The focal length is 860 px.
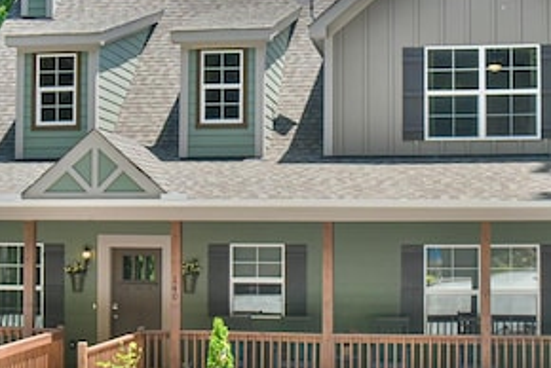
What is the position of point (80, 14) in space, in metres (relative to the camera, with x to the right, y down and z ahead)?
(-3.77, -3.29, 16.58)

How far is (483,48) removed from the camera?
1320 centimetres

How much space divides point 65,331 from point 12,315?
104cm

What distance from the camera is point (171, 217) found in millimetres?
11797

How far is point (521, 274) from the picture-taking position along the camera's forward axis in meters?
13.0

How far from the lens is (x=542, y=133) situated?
13.0 meters

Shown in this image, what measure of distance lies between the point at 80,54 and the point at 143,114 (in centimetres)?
149

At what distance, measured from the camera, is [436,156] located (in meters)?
13.2

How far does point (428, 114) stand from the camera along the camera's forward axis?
1335 cm

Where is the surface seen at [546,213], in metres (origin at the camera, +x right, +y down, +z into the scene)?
(3.47, 0.38, 10.91)

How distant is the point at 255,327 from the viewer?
44.2 ft

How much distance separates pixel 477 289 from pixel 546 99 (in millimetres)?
3073

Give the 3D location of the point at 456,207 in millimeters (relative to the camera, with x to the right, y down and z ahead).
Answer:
(2335, 305, 10978)

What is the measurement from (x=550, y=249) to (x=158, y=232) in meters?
6.05

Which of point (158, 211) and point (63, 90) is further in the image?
point (63, 90)

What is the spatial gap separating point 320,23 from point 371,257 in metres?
3.71

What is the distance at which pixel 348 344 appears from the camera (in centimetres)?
1162

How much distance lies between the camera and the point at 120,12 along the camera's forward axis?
652 inches

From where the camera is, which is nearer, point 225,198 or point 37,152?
point 225,198

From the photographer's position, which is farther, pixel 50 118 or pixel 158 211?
pixel 50 118

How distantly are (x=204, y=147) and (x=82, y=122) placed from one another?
7.21 ft
